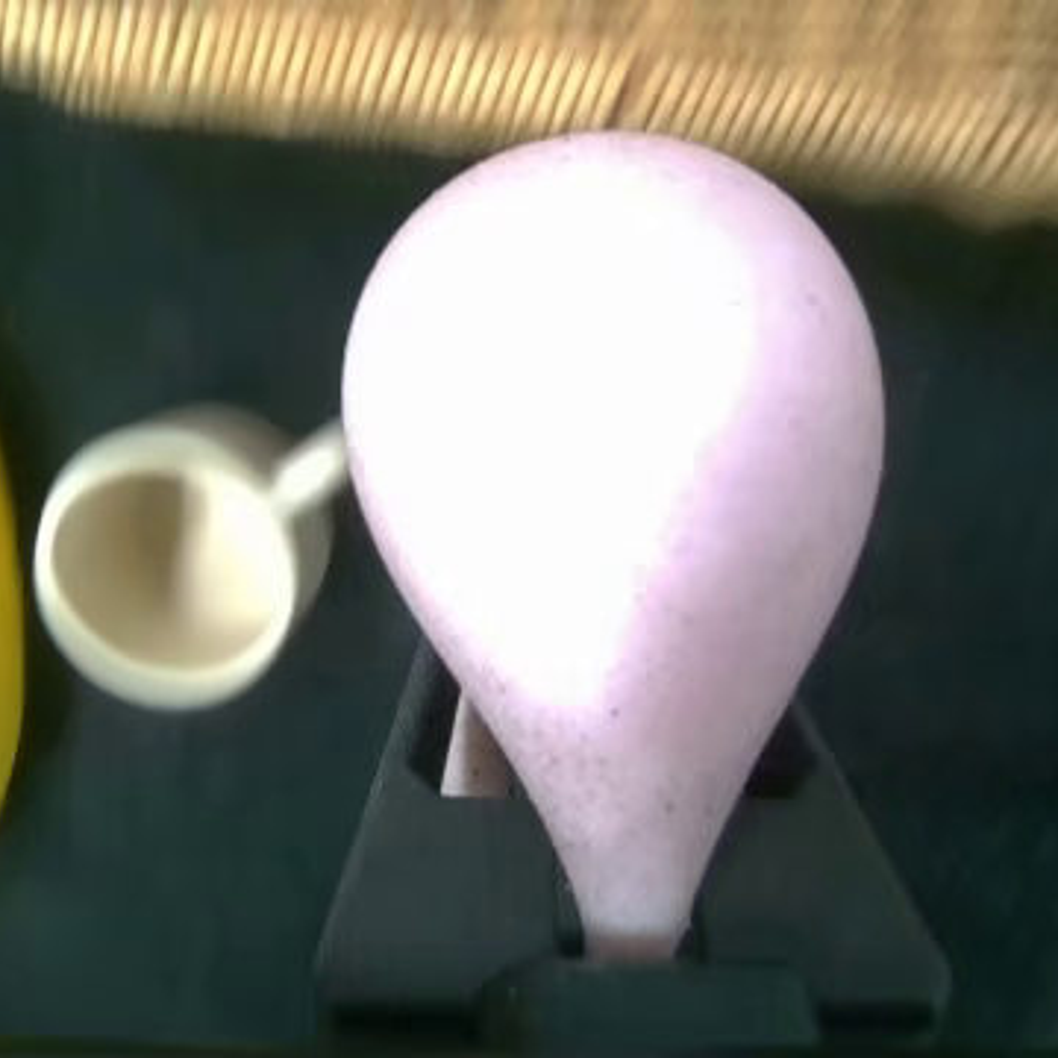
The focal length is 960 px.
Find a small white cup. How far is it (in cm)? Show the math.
Position in the image: (183, 539)
Endpoints: (160, 708), (206, 406)
Span in the image = sqrt((206 - 160)^2 + (708 - 406)^2) = 305 px
Physical span ≈ 6.8 cm
Depth = focal length * physical span / span in the image = 960 * 6.8 / 305 = 21.4 cm
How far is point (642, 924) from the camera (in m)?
0.074
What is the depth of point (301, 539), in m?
0.207
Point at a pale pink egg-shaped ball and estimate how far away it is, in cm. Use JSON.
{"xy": [612, 392], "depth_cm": 7.4}
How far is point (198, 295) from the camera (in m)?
0.211
